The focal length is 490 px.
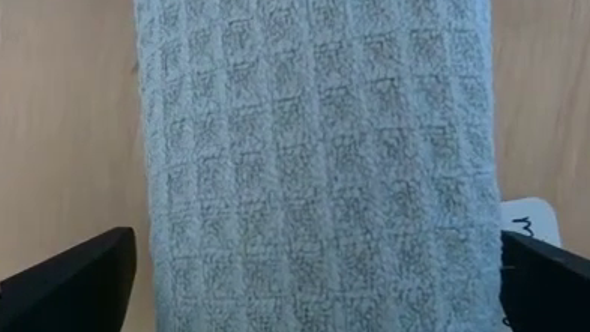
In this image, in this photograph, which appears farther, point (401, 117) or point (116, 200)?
point (116, 200)

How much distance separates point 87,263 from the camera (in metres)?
0.083

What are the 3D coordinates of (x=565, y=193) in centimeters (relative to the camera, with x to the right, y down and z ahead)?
(5.8, 0.6, 10.8)

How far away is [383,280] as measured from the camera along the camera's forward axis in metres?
0.077

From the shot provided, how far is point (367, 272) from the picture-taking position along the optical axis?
7.7 centimetres

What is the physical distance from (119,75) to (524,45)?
0.091m

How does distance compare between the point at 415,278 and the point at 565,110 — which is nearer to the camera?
the point at 415,278

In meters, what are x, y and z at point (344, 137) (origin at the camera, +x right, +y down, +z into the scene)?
(0.008, -0.004, 0.078)

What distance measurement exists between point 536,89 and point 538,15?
0.016 m

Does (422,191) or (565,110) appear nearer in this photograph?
(422,191)

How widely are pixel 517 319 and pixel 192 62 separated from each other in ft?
0.258

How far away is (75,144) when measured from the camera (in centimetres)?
11.4

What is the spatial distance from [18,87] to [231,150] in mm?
68

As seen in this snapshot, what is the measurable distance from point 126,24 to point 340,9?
0.189 feet

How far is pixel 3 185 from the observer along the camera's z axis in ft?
0.378

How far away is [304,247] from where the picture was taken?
78 millimetres

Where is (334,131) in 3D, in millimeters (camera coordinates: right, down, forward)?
(6, -5, 78)

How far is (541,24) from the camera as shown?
10.7cm

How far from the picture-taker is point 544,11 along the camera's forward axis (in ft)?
0.351

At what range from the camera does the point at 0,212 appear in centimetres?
11.5

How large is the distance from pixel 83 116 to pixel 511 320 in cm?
10.4
